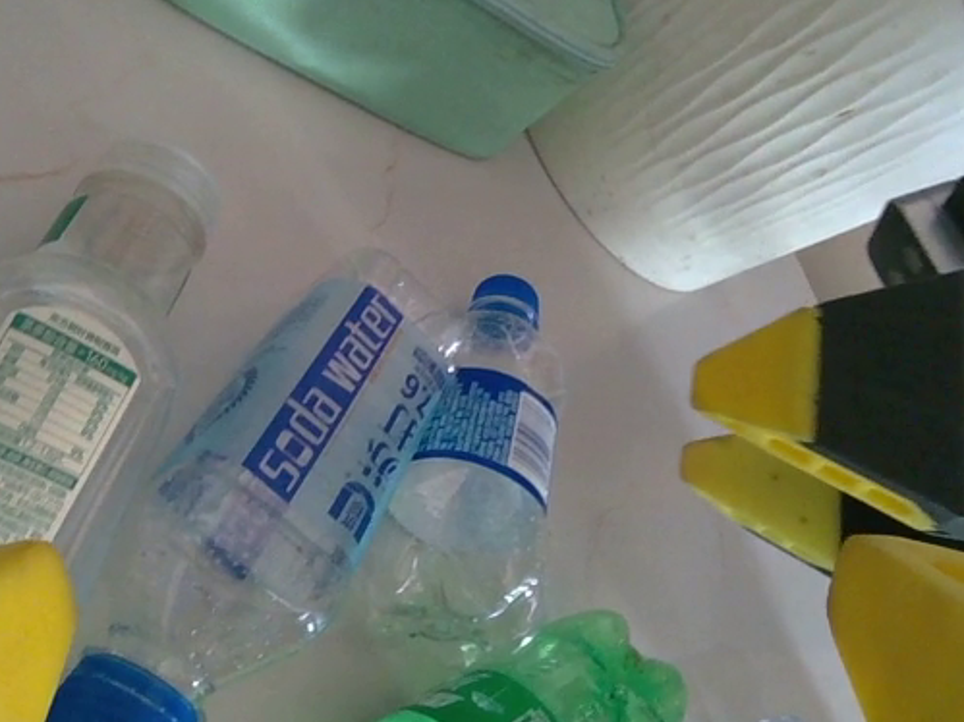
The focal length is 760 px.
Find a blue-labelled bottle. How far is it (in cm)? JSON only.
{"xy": [255, 520], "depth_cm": 18.5}
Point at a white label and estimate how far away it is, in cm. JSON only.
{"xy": [2, 470], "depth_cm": 15.0}
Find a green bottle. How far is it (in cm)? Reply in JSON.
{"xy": [574, 697], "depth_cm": 22.8}
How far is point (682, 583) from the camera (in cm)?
37.7
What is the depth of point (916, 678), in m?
0.078
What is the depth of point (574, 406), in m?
0.379
